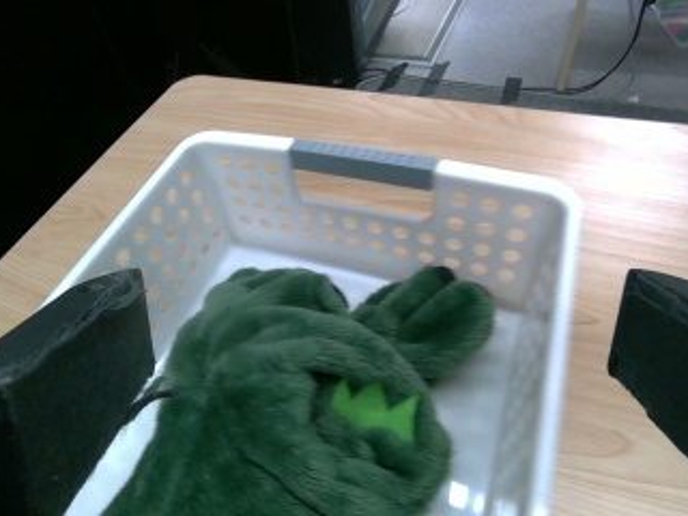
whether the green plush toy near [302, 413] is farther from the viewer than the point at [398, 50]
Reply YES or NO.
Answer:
NO
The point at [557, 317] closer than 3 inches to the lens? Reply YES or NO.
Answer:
NO
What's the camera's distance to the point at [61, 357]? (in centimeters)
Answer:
Approximately 6.1 centimeters
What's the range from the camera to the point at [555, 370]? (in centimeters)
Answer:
Approximately 15.5 centimeters
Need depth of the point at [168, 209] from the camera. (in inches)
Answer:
Approximately 10.0 inches
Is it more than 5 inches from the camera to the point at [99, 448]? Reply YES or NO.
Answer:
NO
